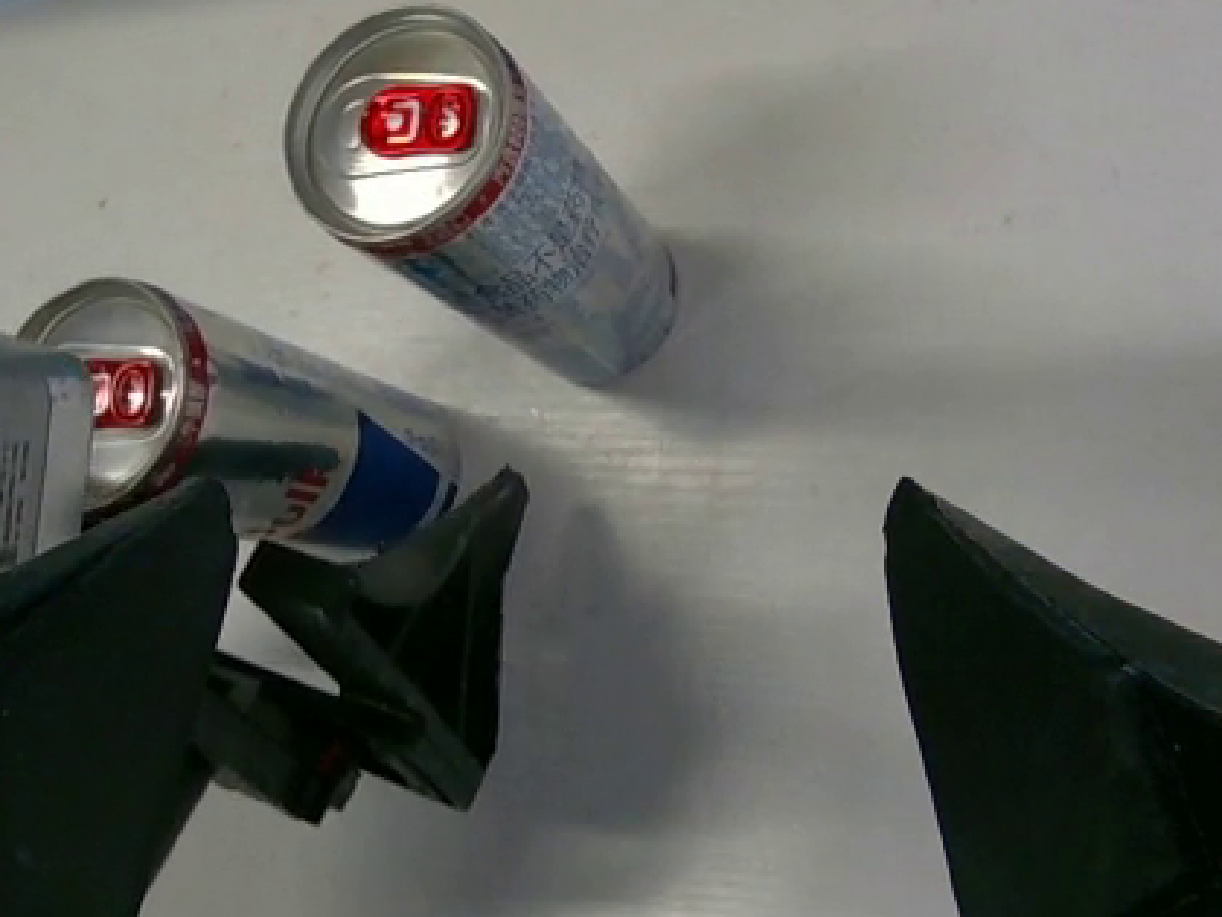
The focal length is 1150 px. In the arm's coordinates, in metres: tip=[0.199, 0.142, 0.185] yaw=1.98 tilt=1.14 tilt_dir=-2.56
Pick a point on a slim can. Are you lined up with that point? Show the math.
Slim can: pixel (432, 155)
Where the gripper would land if lowered straight down: (811, 584)
Error right in the image ≈ -0.047 m
Error up in the image ≈ 0.078 m
Image right, in the arm's axes = (cos(yaw), sin(yaw)) = (cos(1.98), sin(1.98)) = (-0.398, 0.917)
Image up, in the arm's axes = (-sin(yaw), cos(yaw)) = (-0.917, -0.398)
Move = error right * image right + error up * image up = -0.047 * (-0.398, 0.917) + 0.078 * (-0.917, -0.398) = (-0.053, -0.074) m
Goal = tip + move = (0.199, 0.142) + (-0.053, -0.074) = (0.146, 0.068) m
Length of the move = sqrt((-0.053)^2 + (-0.074)^2) = 0.091 m
Lined up (within 0.02 m)? 0.091 >= 0.02, so no
